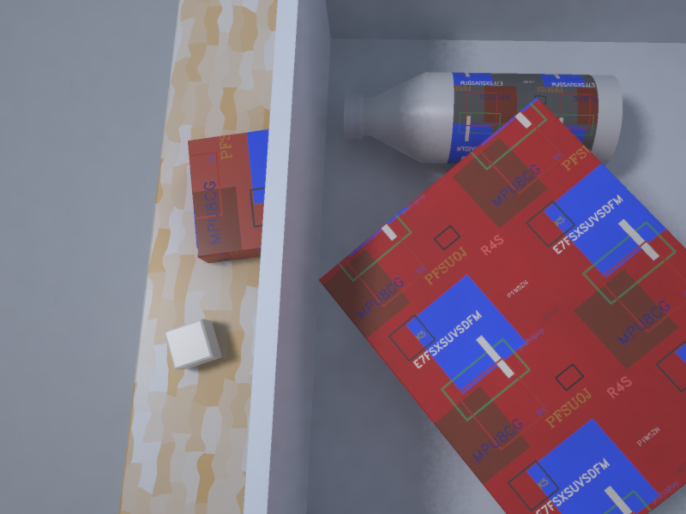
Input: Give the depth of the cube @ (193, 344) relative to the camera.
A: 15.7 centimeters
B: 41.5 centimeters
C: 25.5 centimeters
D: 67.5 centimeters
Output: B
Input: i need the depth for the surface at (146, 173)
A: 69.1 centimeters
B: 35.5 centimeters
C: 134.6 centimeters
D: 18.2 centimeters
Output: C
Input: What's the camera's distance to the bottle @ (480, 108)?
A: 5.2 centimeters
B: 10.2 centimeters
C: 39.3 centimeters
D: 20.0 centimeters
Output: C
